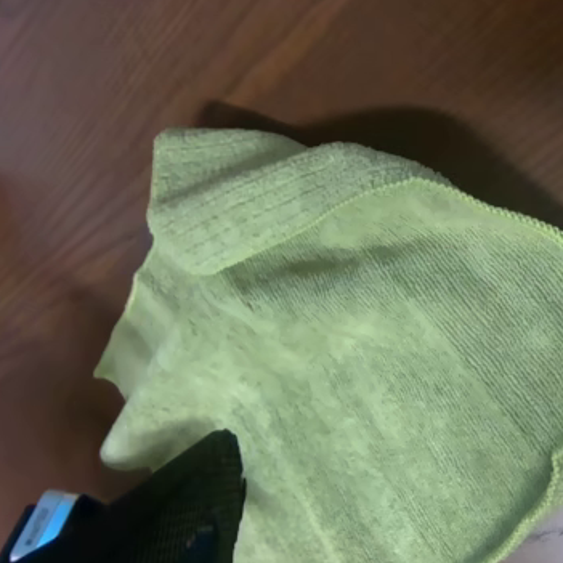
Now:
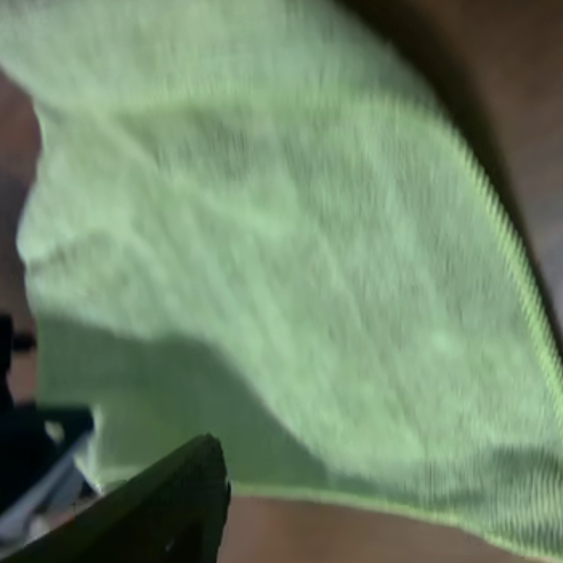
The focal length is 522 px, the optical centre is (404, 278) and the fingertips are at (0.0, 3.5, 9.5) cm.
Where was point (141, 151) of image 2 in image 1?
[237, 304]
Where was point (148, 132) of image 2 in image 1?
[242, 280]
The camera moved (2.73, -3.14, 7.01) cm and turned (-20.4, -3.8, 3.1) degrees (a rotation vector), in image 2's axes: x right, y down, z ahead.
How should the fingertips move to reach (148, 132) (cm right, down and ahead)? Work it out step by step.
In image 1: (242, 280)
Lens distortion: small
With the camera's turn undone = (242, 280) rotated by (20.4, 3.8, -3.1) degrees = (266, 97)
Shift in x = 266 - 148 = 118 px
Pixels from centre = 266 - 404 = -138 px
Depth = (focal length · move right - pixels from centre · move ahead) / shift = (522 · 2.73 - (-138) · 7.01) / 118 = (1425.06 - (-967.38)) / 118 = 2392.44 / 118 = 20.3 cm
Right of the camera = (x - centre x) · depth / focal length = (148 - 404) · 20.3 / 522 = -10.0 cm
Down from the camera = (y - centre y) · depth / focal length = (132 - 278) · 20.3 / 522 = -5.7 cm
Offset = (right, down, depth) - fingertips = (-10.0, -5.7, 20.3) - (0.0, 3.5, 9.5) = (-10.0, -9.2, 10.8) cm
Would the fingertips close on that exact spot? no
